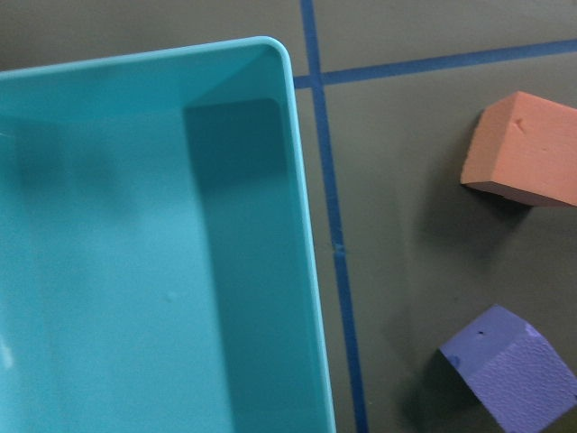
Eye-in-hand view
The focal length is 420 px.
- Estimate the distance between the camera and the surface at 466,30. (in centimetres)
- Looks like 32.7 centimeters.
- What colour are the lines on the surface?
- Dark blue
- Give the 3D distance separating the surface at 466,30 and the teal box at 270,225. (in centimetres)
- approx 21.7 centimeters
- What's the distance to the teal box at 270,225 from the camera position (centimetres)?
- Depth: 34.2 centimeters.
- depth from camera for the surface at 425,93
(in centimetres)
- Close to 33.1 centimeters.
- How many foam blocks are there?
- There are two foam blocks.
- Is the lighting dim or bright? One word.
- Dim
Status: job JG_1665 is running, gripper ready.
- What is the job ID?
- The job ID is JG_1665.
